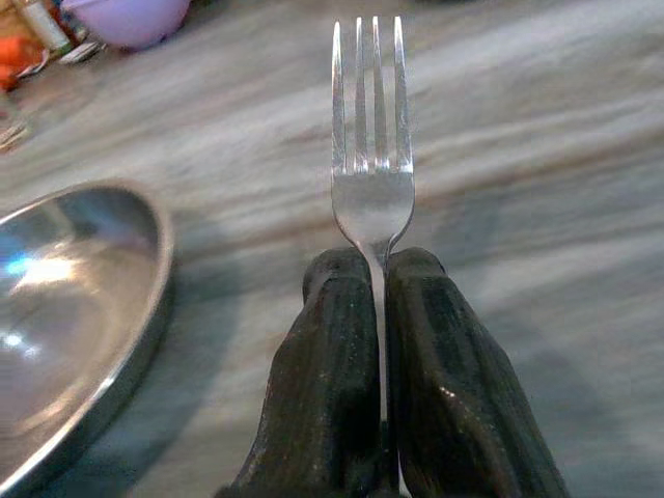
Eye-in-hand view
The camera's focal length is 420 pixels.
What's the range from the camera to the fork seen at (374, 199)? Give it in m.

0.123 m

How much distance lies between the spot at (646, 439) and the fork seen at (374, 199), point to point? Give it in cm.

8.6 cm

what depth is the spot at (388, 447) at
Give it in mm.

74 mm

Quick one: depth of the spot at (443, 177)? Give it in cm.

17.2 cm

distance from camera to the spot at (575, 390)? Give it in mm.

105 mm

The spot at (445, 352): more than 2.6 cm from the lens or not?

yep

